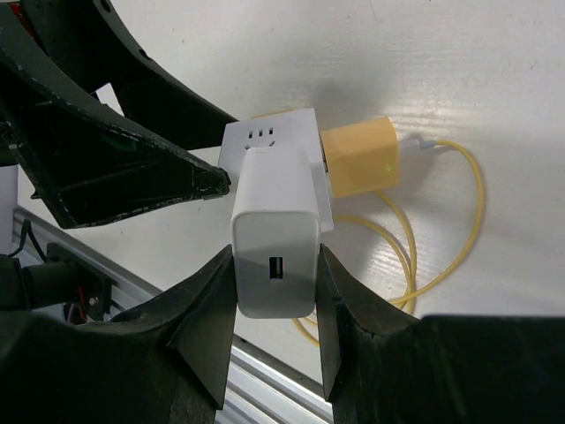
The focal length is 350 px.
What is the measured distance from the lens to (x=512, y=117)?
0.198 metres

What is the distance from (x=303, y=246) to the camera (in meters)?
0.124

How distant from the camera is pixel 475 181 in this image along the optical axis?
21.1 cm

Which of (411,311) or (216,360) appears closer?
(216,360)

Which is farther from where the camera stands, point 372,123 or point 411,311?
point 411,311

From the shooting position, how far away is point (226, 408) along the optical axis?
0.349 meters

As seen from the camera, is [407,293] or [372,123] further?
[407,293]

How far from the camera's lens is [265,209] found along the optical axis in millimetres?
117

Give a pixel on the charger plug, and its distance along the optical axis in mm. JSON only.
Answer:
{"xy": [273, 198], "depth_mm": 123}

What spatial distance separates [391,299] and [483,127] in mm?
127

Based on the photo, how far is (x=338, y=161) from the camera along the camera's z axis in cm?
20.6

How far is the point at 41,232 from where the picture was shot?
2.034 feet

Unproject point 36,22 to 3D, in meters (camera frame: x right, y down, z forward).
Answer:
(-0.125, -0.093, 0.169)

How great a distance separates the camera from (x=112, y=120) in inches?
6.23

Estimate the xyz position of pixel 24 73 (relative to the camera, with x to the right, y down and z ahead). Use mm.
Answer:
(-106, -54, 137)

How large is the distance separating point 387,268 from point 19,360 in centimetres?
23.4

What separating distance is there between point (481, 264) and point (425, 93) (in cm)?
11.4

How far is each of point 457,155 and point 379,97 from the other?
0.223 ft
